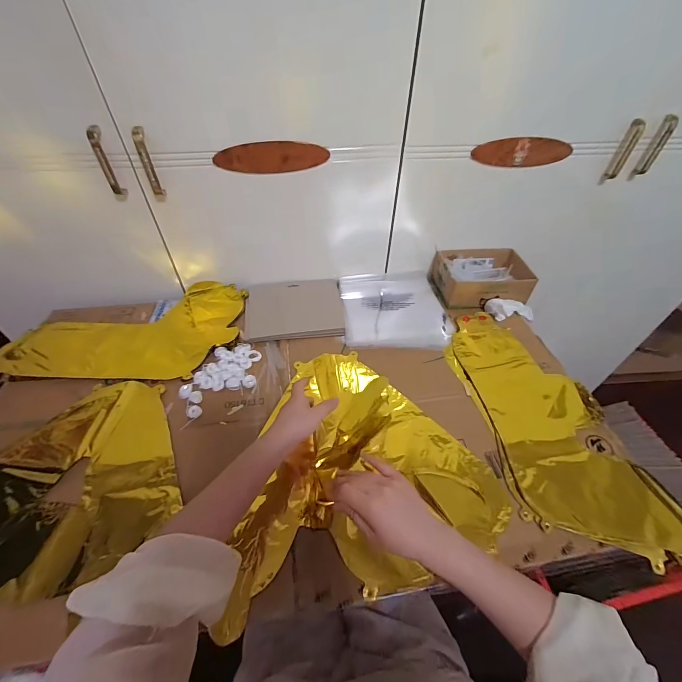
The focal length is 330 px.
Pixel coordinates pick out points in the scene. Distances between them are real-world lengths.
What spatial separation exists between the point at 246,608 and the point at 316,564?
0.288 feet

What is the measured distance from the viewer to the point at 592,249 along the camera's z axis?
3.719ft

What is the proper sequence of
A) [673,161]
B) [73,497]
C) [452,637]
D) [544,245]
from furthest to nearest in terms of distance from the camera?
[544,245], [673,161], [452,637], [73,497]

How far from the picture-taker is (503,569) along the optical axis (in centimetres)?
35.8

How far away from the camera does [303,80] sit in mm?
577

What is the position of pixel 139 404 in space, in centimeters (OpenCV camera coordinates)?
(-31.9, 10.1, 52.9)

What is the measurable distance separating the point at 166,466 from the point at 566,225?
4.488ft

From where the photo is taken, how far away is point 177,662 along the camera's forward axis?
0.921ft

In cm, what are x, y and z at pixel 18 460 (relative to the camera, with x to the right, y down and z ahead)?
(-45.4, 16.8, 46.8)

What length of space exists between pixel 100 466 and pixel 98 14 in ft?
2.003

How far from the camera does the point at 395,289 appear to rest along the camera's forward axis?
79.4 cm

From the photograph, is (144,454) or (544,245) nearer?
(144,454)

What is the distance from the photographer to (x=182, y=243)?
0.651m

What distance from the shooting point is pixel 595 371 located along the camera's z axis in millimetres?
1283

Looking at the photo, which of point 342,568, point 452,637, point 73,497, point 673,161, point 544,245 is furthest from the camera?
point 544,245

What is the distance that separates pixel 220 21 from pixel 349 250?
0.422 metres

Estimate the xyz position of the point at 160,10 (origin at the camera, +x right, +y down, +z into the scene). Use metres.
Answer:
(-0.263, -0.481, 0.486)

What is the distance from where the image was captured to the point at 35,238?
0.658 metres

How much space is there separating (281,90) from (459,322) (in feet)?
1.760

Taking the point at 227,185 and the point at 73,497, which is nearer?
the point at 73,497

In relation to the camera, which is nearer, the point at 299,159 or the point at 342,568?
the point at 342,568

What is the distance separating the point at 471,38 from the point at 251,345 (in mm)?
598

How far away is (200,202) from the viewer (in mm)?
594
